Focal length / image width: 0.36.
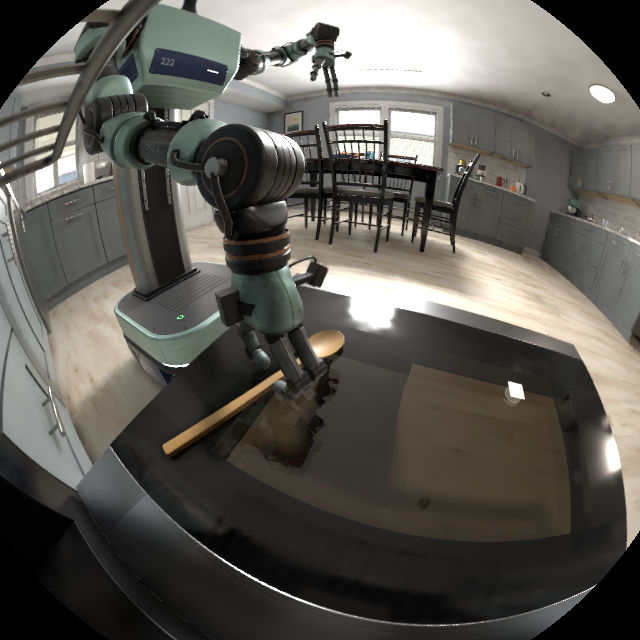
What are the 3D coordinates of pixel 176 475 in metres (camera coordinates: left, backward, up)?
(0.152, -0.172, -0.164)

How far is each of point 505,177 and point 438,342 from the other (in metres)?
4.181

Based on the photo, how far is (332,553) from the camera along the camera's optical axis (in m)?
0.124

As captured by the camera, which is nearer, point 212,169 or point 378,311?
point 212,169

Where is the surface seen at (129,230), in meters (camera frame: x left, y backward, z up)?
(0.522, -0.447, 0.245)

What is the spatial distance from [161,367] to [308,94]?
16.108 ft

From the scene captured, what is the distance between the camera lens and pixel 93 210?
1.154 metres

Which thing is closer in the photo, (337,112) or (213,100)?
(213,100)

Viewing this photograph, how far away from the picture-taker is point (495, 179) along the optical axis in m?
2.481

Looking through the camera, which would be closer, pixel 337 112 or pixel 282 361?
pixel 282 361

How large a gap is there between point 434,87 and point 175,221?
4.192 metres

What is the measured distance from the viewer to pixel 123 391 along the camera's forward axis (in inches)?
21.77

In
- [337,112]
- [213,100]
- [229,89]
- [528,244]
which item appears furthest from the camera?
[337,112]

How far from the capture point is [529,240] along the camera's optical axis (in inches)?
104.92

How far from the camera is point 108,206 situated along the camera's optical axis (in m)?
1.288

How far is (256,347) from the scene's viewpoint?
0.294 meters

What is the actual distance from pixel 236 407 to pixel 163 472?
0.121 metres

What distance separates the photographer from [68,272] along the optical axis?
109.3cm

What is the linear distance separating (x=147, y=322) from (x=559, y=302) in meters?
2.602

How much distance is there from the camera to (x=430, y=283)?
1280 mm

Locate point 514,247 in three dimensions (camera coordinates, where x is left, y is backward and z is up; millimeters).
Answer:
(-2979, -2530, 1110)

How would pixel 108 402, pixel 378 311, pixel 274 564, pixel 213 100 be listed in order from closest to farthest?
pixel 274 564 → pixel 378 311 → pixel 108 402 → pixel 213 100

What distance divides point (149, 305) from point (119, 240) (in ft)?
6.193
